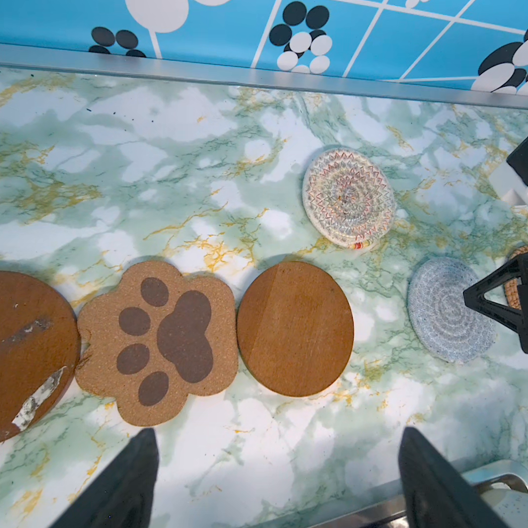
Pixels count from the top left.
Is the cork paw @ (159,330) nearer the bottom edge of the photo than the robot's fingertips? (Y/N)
N
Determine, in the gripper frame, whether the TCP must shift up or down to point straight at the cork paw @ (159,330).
down
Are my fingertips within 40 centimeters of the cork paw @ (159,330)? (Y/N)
Y
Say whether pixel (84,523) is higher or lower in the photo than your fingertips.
lower
